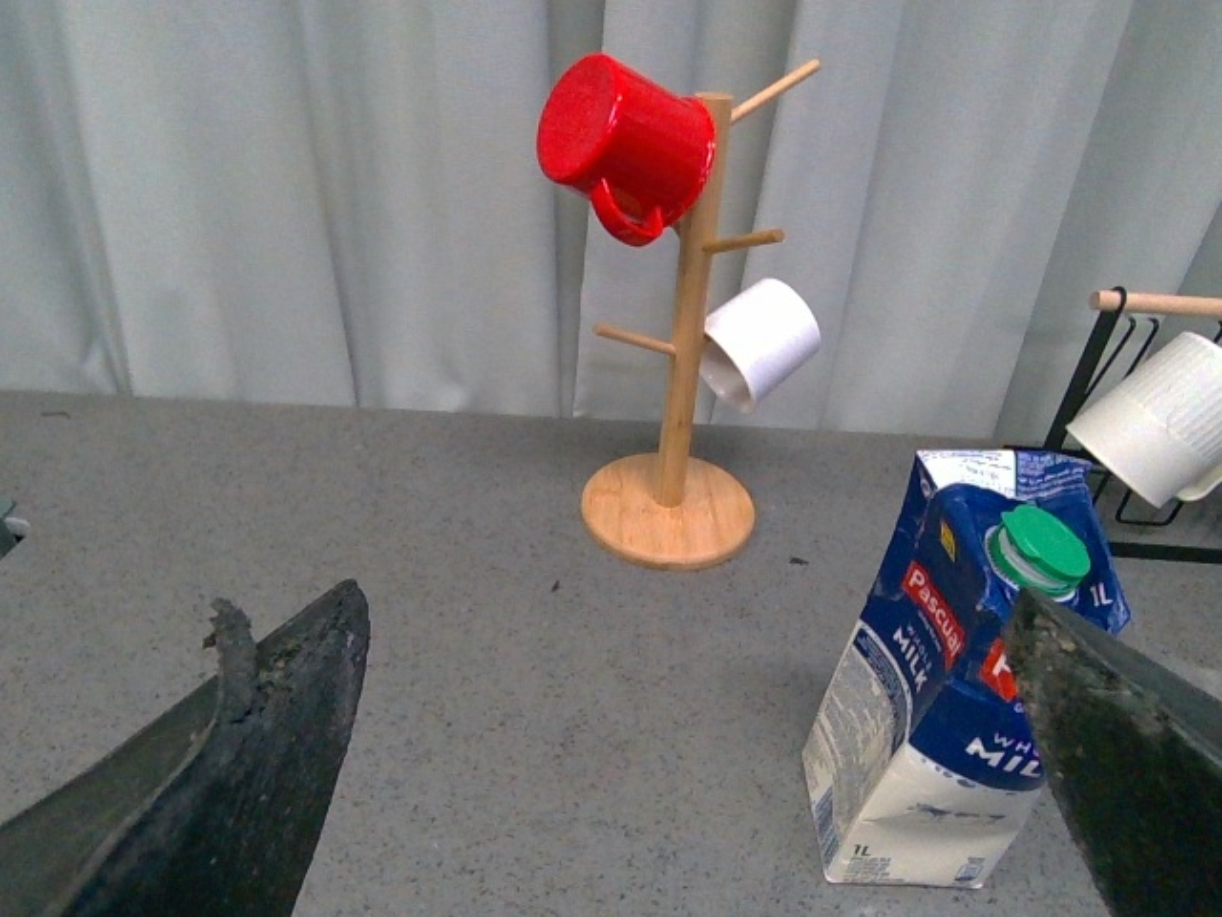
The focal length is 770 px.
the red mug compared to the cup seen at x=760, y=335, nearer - The red mug
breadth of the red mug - 3.6 inches
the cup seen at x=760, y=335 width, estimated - 3.4 inches
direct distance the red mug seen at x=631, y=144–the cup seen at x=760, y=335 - 6.6 inches
